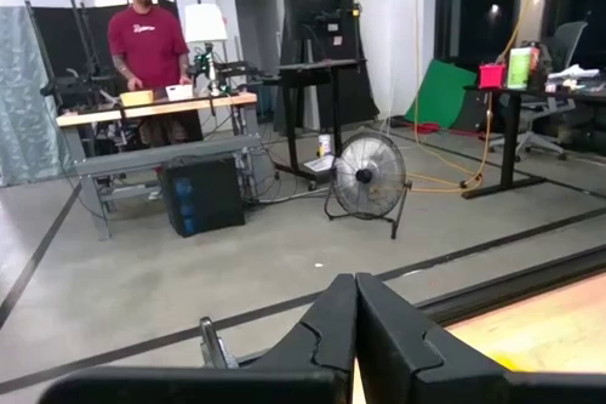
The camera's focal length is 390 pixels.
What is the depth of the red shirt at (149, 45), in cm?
245.5
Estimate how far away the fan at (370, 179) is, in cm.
230.5
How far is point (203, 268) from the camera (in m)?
2.16
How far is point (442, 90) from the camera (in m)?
4.47
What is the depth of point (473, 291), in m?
0.38
